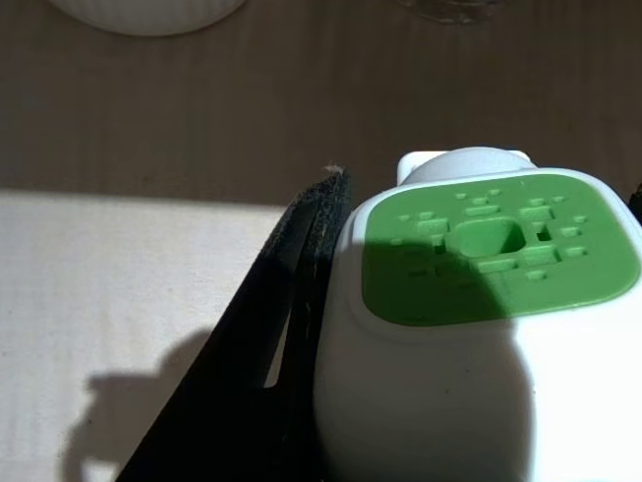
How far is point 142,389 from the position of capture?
0.21 meters

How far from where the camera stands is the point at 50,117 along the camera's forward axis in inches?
8.91

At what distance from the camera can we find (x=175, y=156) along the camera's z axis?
22.6cm

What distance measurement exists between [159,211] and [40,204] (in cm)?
3.5

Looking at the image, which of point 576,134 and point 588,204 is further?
point 576,134

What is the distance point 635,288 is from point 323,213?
52mm

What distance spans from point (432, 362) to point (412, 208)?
0.089ft

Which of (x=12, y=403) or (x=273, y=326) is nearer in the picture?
(x=273, y=326)

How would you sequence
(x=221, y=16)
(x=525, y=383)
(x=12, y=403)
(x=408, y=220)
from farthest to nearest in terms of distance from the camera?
1. (x=221, y=16)
2. (x=12, y=403)
3. (x=408, y=220)
4. (x=525, y=383)

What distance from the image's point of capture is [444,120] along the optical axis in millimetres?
240

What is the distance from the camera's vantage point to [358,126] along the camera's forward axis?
0.24 m

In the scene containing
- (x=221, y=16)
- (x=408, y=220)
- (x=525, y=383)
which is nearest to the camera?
(x=525, y=383)

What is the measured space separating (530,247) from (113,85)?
189 millimetres

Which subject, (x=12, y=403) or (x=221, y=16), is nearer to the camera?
(x=12, y=403)

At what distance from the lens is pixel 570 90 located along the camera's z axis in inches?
9.84

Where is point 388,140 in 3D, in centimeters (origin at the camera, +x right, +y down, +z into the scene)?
(2.5, -3.7, 23.6)

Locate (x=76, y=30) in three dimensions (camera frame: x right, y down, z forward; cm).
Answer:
(-8.2, -7.2, 23.6)

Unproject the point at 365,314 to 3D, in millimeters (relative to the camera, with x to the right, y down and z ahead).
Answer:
(5, 9, 75)

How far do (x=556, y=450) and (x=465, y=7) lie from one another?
209mm

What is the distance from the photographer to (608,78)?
0.25m

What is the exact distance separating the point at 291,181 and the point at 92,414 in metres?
0.09

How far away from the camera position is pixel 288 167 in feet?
0.75

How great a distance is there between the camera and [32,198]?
0.717 feet
